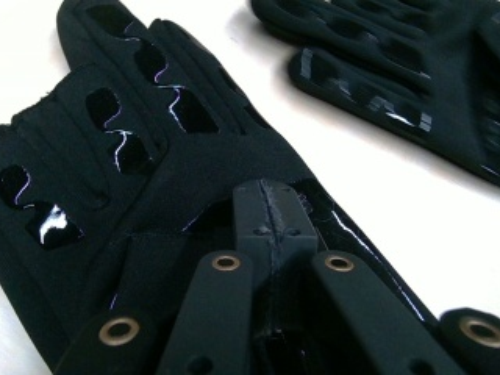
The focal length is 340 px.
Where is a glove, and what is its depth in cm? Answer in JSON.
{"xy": [89, 192], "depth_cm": 9.6}
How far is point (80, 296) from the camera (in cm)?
8.5
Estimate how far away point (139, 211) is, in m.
0.10
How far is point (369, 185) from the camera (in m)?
0.13
